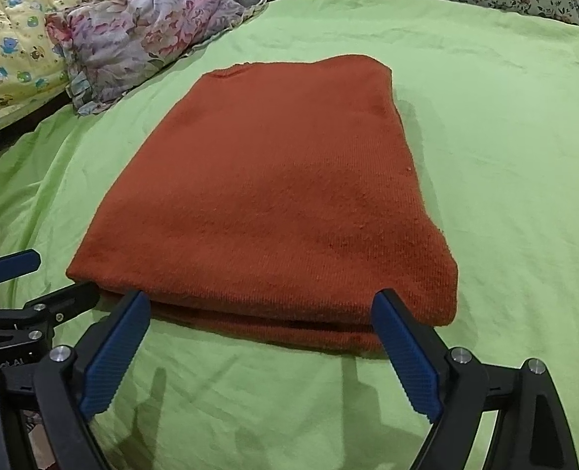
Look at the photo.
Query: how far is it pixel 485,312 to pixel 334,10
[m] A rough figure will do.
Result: 0.50m
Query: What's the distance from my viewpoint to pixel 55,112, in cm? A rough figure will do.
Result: 39cm
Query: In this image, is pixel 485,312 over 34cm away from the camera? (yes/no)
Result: no
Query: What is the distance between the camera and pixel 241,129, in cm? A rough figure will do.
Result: 22cm
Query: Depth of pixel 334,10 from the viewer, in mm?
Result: 409mm
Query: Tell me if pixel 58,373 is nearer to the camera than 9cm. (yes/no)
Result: yes
